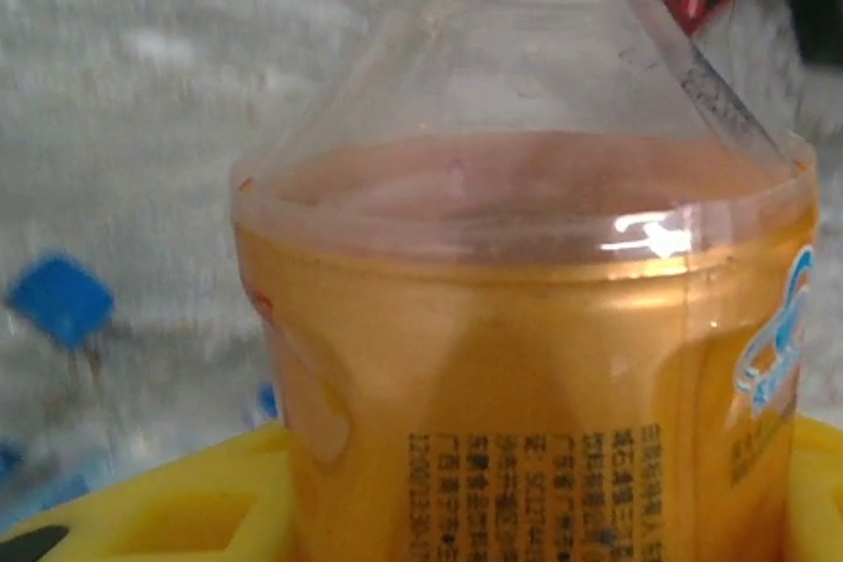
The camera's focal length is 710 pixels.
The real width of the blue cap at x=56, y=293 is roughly 3.1cm.
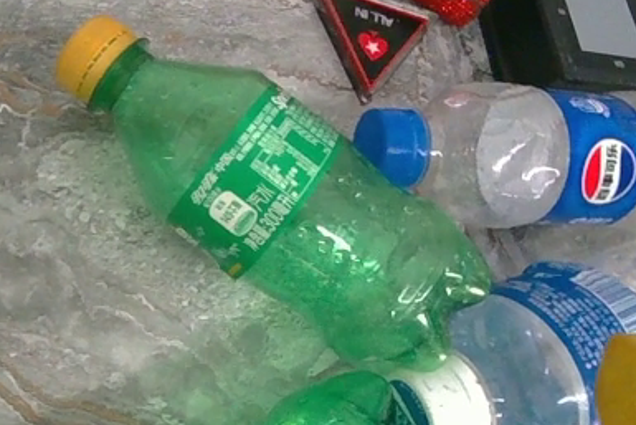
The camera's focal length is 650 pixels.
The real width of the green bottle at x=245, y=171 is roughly 5.6cm.
